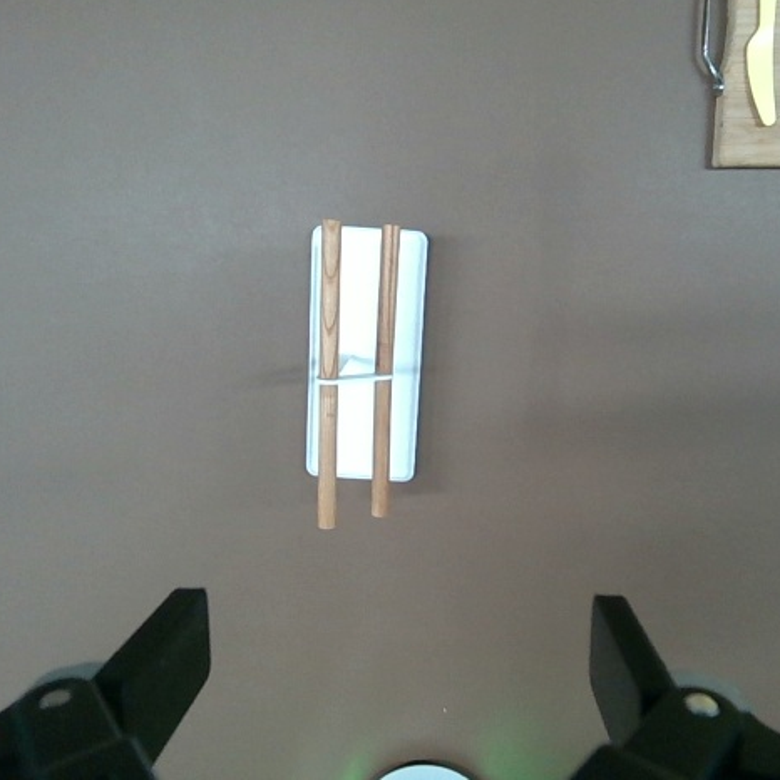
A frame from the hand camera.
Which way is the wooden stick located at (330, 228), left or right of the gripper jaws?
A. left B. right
A
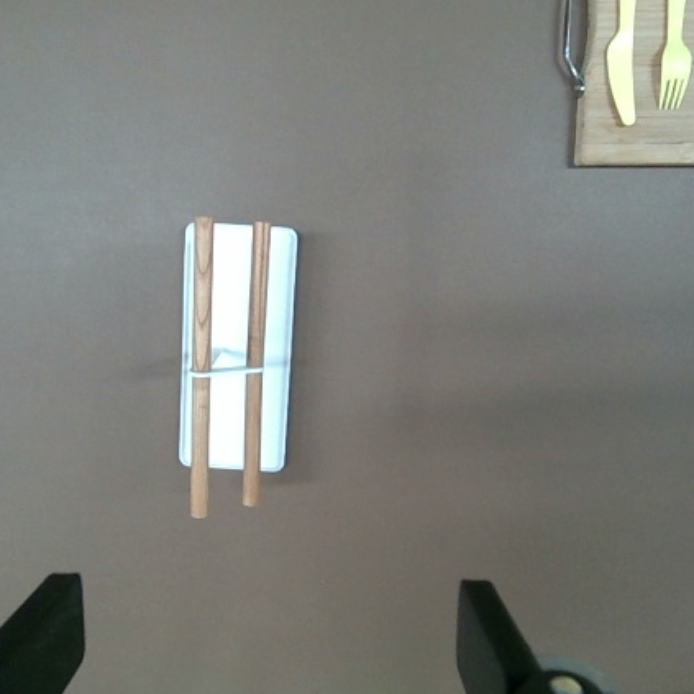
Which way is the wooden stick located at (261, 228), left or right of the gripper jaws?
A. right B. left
B
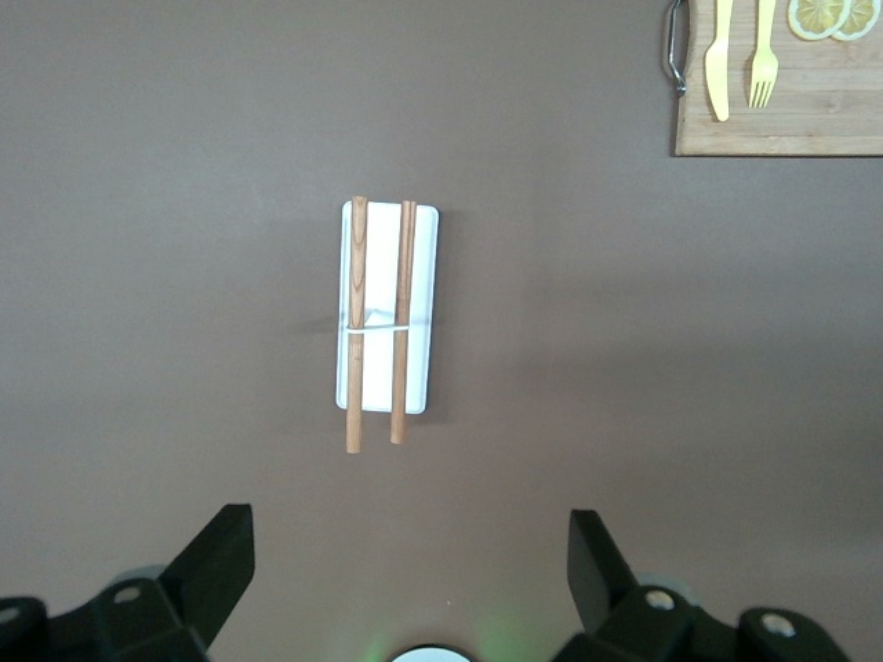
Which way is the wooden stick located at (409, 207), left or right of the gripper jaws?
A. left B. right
A
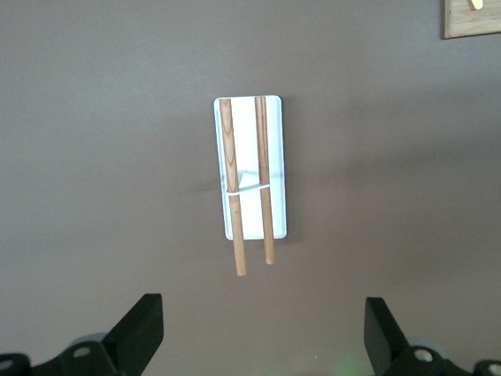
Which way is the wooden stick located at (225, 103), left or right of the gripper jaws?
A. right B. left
B
